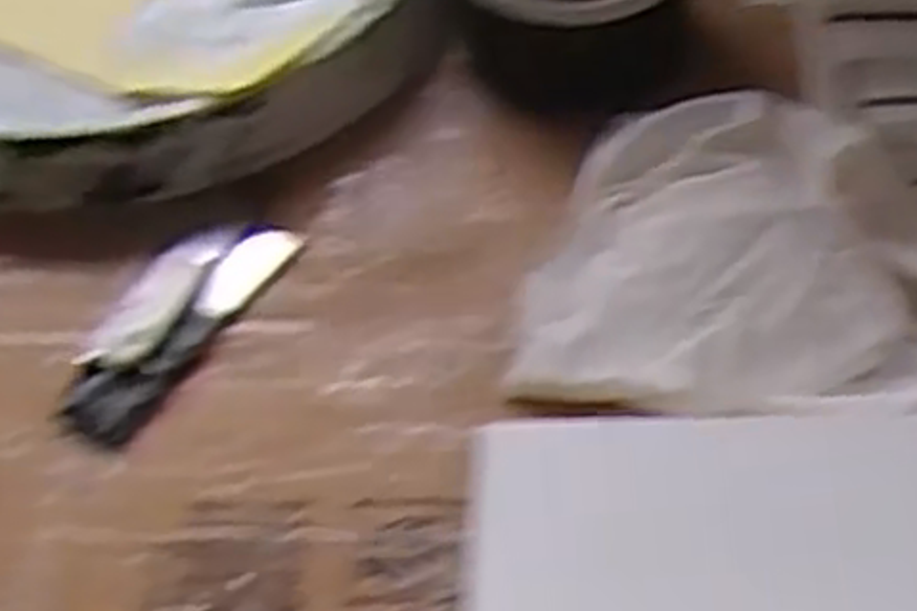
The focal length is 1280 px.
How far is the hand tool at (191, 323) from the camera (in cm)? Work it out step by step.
Edges: (256, 225), (69, 429)
Real size parallel to the image plane ~ 9.8 cm
Size in the image = sqrt((256 - 69)**2 + (429 - 225)**2) = 277 px
Distance from the camera = focal length * real size / size in the image = 1280 * 9.8 / 277 = 45.3 cm
